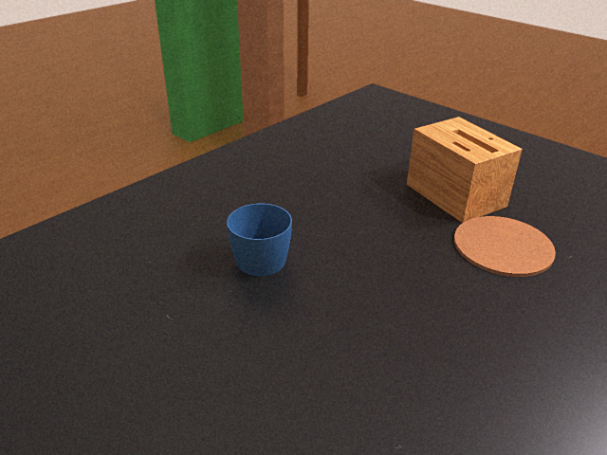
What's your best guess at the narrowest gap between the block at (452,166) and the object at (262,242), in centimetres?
18.3
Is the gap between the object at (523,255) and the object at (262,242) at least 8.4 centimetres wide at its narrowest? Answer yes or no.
Yes.
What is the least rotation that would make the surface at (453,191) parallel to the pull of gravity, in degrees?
0
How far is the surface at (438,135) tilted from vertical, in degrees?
90
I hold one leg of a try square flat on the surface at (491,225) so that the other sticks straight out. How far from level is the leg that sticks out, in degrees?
90
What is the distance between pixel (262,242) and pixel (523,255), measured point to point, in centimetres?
25.2
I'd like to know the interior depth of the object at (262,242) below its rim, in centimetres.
4.1
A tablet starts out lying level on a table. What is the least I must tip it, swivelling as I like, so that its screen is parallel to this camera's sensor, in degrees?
55
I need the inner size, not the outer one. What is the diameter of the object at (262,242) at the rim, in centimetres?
5.6
